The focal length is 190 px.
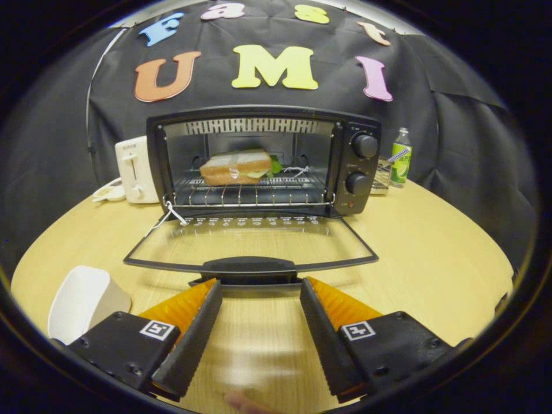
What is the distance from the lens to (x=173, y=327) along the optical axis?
0.059 meters

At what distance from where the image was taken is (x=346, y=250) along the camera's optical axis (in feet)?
0.714

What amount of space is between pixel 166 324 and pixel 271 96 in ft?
2.440

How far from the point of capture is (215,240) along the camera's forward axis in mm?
238

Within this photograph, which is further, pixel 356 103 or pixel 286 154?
pixel 356 103

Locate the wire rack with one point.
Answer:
[250,192]

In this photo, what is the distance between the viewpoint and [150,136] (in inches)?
7.23

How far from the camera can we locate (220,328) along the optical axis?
11.5 cm

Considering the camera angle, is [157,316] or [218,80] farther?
[218,80]

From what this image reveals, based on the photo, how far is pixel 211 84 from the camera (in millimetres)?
516

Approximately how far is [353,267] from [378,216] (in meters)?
0.158

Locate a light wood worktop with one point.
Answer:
(425, 259)

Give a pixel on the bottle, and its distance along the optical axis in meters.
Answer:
(400,157), 0.331 meters

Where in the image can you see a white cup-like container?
[83, 299]

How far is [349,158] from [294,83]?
22.50 inches

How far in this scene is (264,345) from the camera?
103 mm

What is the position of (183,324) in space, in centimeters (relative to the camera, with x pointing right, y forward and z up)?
(-5.0, 7.2, -7.5)

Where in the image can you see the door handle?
(248, 269)

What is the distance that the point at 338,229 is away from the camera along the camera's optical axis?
26.6 centimetres

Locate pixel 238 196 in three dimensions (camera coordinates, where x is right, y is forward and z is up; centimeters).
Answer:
(-5.6, 27.3, 1.8)

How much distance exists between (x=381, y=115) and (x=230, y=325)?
907 mm

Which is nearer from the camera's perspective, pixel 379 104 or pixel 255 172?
pixel 255 172

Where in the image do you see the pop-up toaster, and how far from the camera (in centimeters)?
[136, 170], 26.9 centimeters
